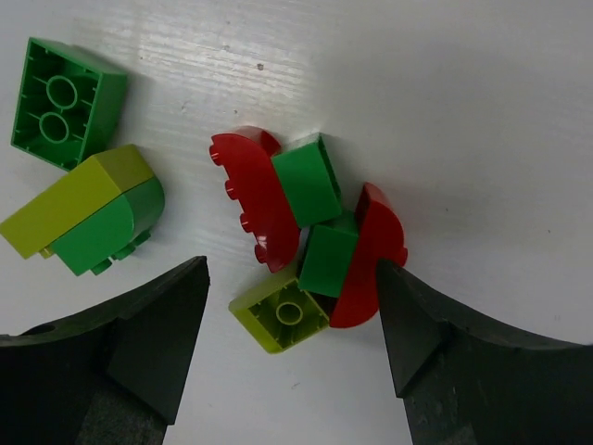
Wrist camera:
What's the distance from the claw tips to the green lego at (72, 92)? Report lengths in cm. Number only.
12.0
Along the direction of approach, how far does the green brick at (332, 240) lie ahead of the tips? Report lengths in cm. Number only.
1.0
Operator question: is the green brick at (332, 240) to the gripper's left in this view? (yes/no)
No
